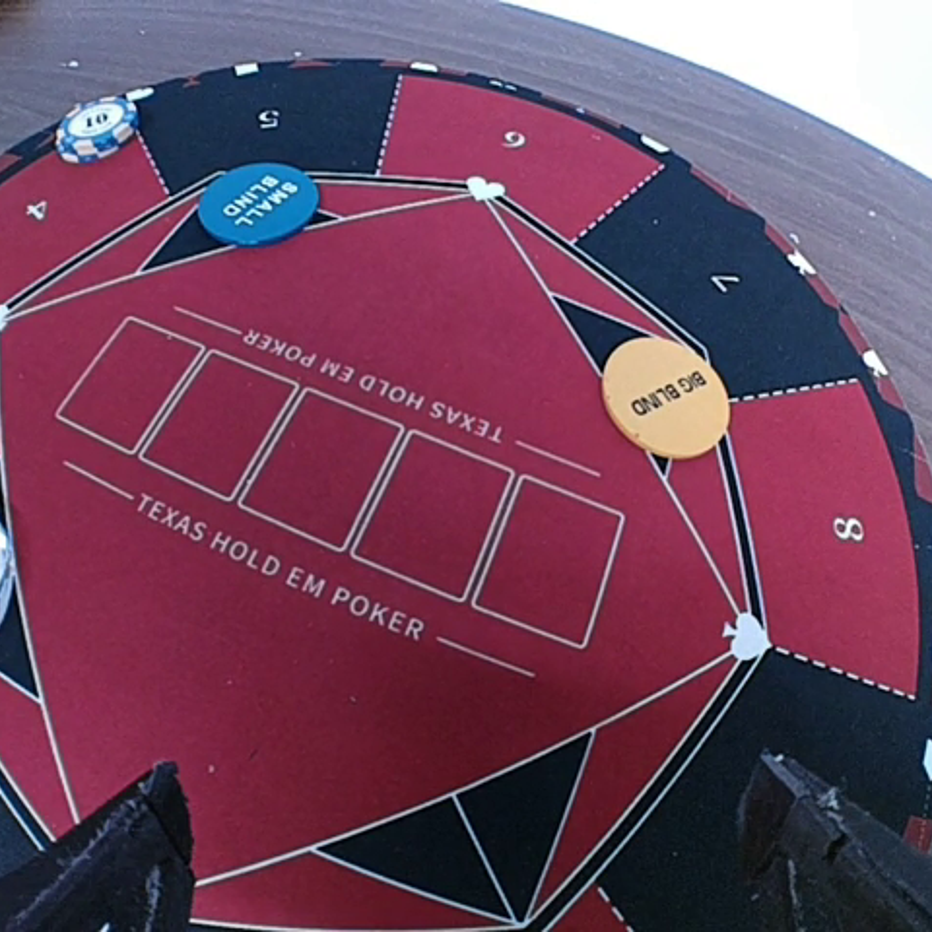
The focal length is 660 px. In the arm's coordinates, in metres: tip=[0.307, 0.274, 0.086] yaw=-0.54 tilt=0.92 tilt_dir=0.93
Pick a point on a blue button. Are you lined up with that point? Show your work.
Blue button: at (261, 204)
Where the gripper would land, going straight down: (439, 804)
Gap right in the image ≈ -0.072 m
Gap up in the image ≈ 0.208 m
Image right, in the arm's axes = (cos(yaw), sin(yaw)) = (cos(-0.54), sin(-0.54)) = (0.858, -0.514)
Image up, in the arm's axes = (-sin(yaw), cos(yaw)) = (0.514, 0.858)
Move = gap right × image right + gap up × image up = -0.072 × (0.858, -0.514) + 0.208 × (0.514, 0.858) = (0.045, 0.215) m
Target = tip + move = (0.307, 0.274) + (0.045, 0.215) = (0.352, 0.489) m
Length of the move = √(0.045² + 0.215²) = 0.220 m
Lined up (within 0.02 m)? 0.220 ≥ 0.02, so no
